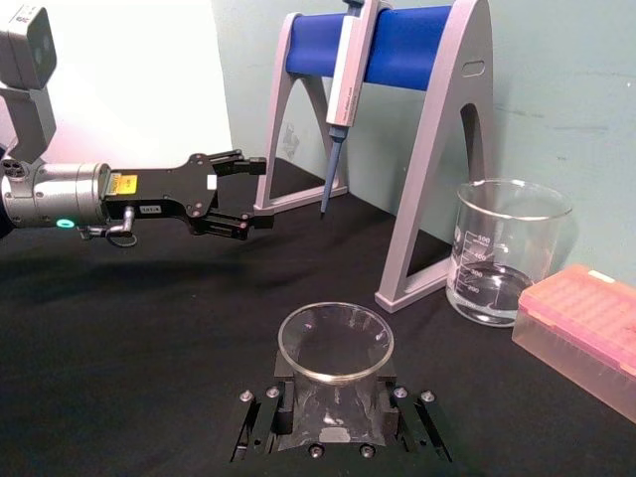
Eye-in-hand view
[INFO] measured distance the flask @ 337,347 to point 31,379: 30.1 cm
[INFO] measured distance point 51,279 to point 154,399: 25.5 cm
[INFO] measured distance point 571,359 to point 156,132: 97.0 cm
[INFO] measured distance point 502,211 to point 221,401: 30.9 cm
